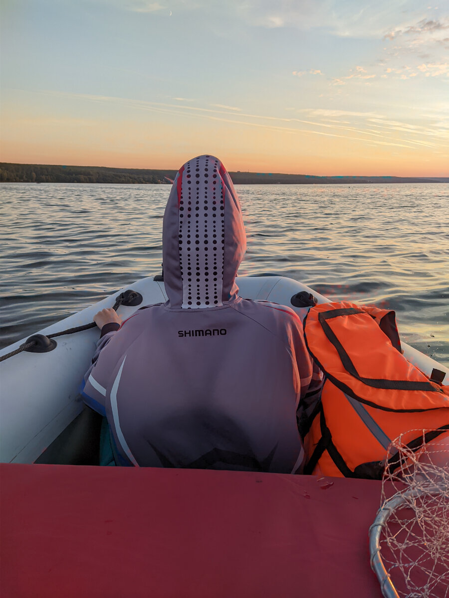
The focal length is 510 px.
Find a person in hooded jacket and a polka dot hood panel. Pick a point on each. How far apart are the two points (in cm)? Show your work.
Person in hooded jacket: at (202, 352), depth ≈ 105.3 cm
Polka dot hood panel: at (201, 236), depth ≈ 112.5 cm
Gap across the image ≈ 24.5 cm
Depth gap = 112.5 - 105.3 = 7.2 cm
Distance = √(gap across the image² + depth gap²) = √(24.5² + 7.2²) = 25.5 cm
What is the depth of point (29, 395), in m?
1.56
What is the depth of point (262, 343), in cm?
107.4
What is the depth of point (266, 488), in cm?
84.2
